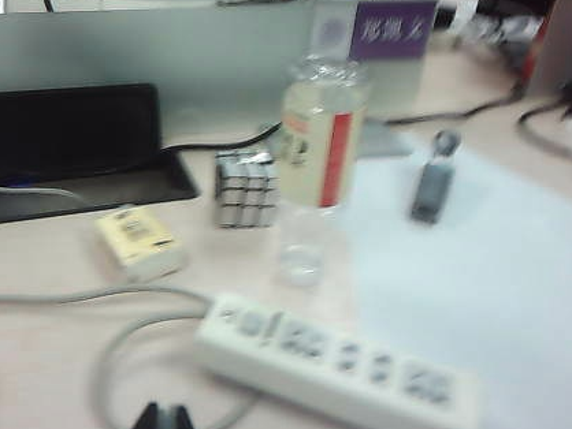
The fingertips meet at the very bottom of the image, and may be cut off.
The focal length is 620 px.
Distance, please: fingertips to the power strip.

approx. 0.358 meters

